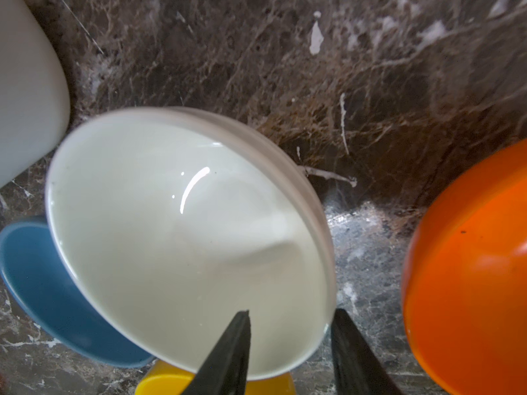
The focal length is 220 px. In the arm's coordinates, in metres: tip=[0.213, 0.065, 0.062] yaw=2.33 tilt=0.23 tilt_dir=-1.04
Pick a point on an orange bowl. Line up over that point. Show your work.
Orange bowl: pixel (506, 256)
Spot straight below the gripper: (308, 243)
Offset right in the picture ~ 0.099 m
Offset up in the picture ~ 0.016 m, after correcting for the viewing angle (in raw pixels, the point is below the landing spot)
Picture right, in the arm's axes = (cos(yaw), sin(yaw)) = (cos(2.33), sin(2.33)) = (-0.688, 0.725)
Picture up, in the arm's axes = (-sin(yaw), cos(yaw)) = (-0.725, -0.688)
Move = offset right * picture right + offset up * picture up = 0.099 * (-0.688, 0.725) + 0.016 * (-0.725, -0.688) = (-0.080, 0.061) m
Goal = tip + move = (0.213, 0.065) + (-0.080, 0.061) = (0.133, 0.126) m
Length of the move = sqrt((-0.080)**2 + 0.061**2) = 0.101 m
Lined up to begin with (within 0.02 m)? 0.101 >= 0.02, so no
